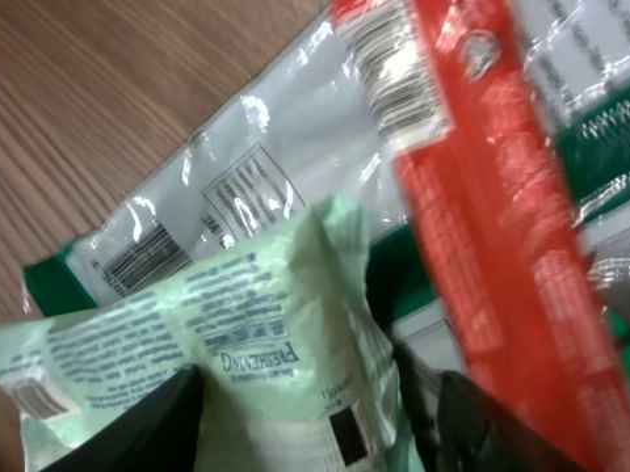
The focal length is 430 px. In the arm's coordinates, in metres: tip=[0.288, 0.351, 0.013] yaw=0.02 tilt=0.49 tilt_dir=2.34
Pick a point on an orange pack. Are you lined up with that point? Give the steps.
Orange pack: at (431, 46)
Where the gripper would land: (342, 364)
Offset right in the picture ≈ 0.021 m
Offset up in the picture ≈ 0.074 m
Picture right, in the arm's axes = (cos(yaw), sin(yaw)) = (cos(0.02), sin(0.02)) = (1.000, 0.020)
Picture up, in the arm's axes = (-sin(yaw), cos(yaw)) = (-0.020, 1.000)
Move = offset right × picture right + offset up × picture up = 0.021 × (1.000, 0.020) + 0.074 × (-0.020, 1.000) = (0.020, 0.074) m
New position = tip + move = (0.288, 0.351) + (0.020, 0.074) = (0.308, 0.425) m
Distance to move = √(0.020² + 0.074²) = 0.077 m
Lined up (within 0.02 m)? 0.077 ≥ 0.02, so no
